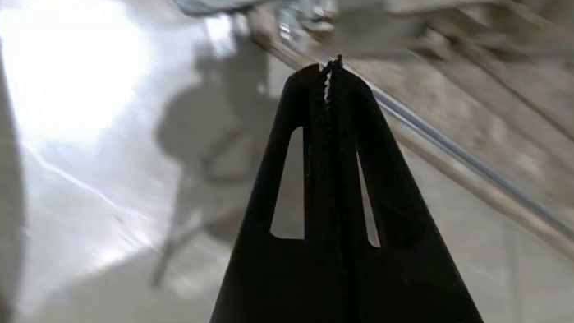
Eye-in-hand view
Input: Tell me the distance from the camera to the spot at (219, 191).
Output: about 0.558 m
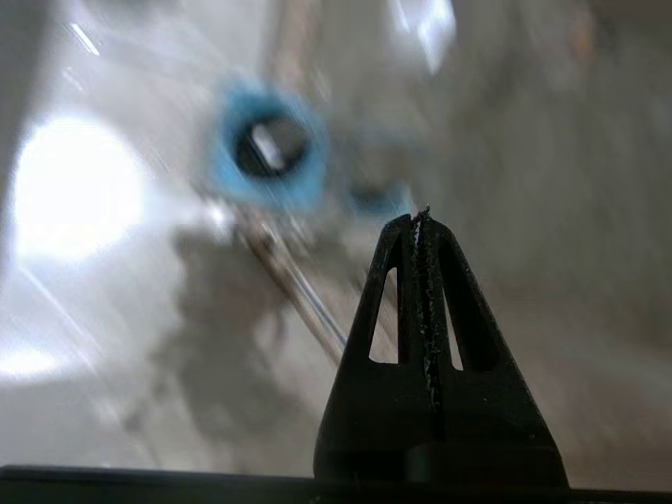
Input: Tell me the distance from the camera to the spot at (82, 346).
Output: about 0.540 m
